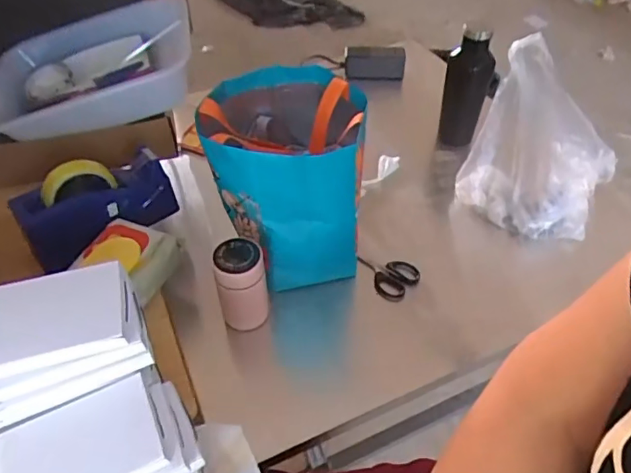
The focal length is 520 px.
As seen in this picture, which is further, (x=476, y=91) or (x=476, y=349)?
(x=476, y=91)

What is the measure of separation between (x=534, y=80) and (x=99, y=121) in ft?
2.351

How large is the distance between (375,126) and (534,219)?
577mm

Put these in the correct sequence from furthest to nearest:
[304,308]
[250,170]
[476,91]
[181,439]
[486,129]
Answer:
[476,91] → [486,129] → [304,308] → [250,170] → [181,439]

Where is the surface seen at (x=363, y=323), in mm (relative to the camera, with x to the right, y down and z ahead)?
(70, 128, 773)

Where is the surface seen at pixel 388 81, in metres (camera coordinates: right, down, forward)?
(0.175, -0.370, 1.250)

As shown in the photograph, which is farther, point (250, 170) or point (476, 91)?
point (476, 91)

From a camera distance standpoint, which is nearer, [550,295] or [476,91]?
[550,295]

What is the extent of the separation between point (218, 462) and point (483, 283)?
0.471 metres

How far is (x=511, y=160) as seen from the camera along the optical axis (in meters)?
0.849

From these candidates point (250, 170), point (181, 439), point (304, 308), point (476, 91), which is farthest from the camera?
point (476, 91)

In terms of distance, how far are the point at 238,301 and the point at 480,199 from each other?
1.473 feet

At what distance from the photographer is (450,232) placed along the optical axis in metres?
0.880

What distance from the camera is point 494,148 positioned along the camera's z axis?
0.855 m

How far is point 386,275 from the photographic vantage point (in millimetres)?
777

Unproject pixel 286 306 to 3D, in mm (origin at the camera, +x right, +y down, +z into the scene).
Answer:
(-42, 101, 760)

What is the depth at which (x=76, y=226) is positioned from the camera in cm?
73.3

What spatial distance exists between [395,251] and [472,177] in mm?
196

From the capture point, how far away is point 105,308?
492mm

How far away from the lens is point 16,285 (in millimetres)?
490

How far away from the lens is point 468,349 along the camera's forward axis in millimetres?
780

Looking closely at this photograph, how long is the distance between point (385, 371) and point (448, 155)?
1.464 ft

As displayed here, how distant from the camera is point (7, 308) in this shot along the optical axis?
0.486 m
